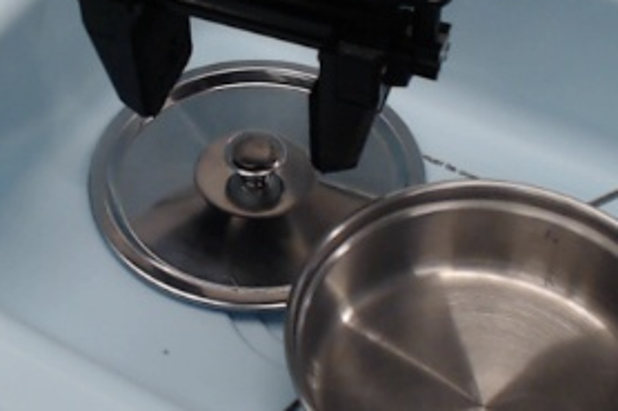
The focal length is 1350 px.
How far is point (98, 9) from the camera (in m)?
0.333
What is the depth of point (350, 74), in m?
0.311
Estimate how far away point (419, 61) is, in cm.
31.3
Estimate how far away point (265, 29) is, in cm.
32.7
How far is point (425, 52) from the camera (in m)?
0.310
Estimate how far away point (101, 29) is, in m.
0.339
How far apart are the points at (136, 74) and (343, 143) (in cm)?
5.6
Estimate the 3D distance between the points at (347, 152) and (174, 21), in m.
0.061
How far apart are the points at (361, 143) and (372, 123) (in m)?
0.009
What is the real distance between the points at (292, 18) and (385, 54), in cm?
2.6
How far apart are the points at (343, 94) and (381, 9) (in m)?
0.023
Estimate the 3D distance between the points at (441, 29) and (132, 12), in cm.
7.6
